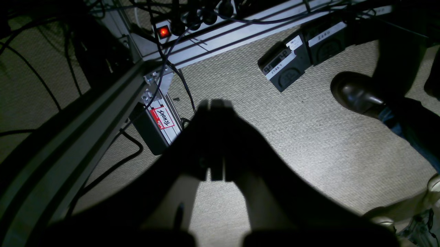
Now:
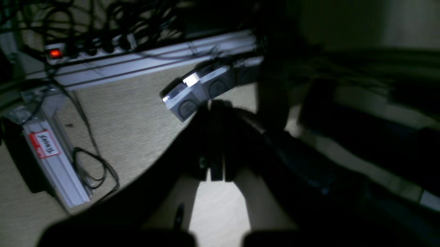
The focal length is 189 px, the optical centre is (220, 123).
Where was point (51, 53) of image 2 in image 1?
[161, 32]
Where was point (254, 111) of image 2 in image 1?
[370, 74]
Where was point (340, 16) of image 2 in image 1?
out of view
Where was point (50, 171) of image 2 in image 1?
[167, 139]
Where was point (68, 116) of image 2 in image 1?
[175, 91]
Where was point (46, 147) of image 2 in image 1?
[164, 120]
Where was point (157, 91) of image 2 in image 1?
[256, 59]
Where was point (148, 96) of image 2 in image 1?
[245, 66]
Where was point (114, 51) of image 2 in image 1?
[217, 20]
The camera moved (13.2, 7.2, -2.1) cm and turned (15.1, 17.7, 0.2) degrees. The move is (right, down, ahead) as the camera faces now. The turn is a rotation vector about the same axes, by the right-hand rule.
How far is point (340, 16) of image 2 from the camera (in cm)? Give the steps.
In image 1: out of view, so can't triangulate
Depth ≈ 78.4 cm
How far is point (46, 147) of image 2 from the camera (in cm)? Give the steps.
In image 1: (164, 120)
Lens distortion: small
Without the rotation = (164, 120) rotated by (-15.1, -17.7, -0.2) degrees = (88, 175)
Disparity in x = 88 - 46 = 42 px
Pixels from centre = 88 - 220 = -132 px
Depth = (focal length × move right - pixels from centre × move ahead) / disparity = (189 × 13.2 - (-132) × (-2.1)) / 42 = (2494.8 - 277.2) / 42 = 2217.6 / 42 = 52.8 cm
